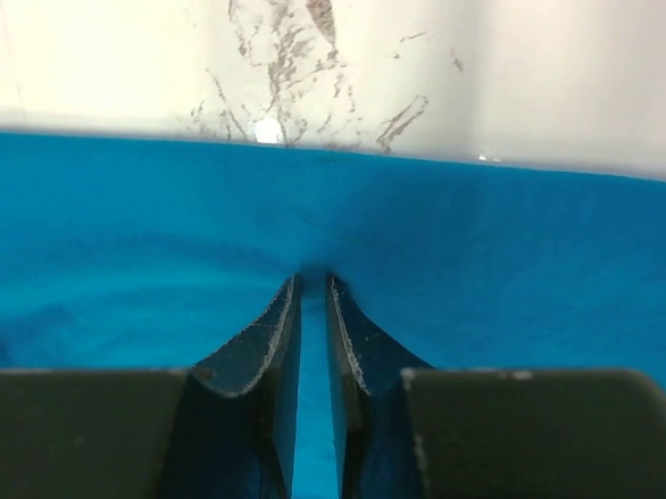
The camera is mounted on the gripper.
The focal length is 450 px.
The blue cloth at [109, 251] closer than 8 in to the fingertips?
yes
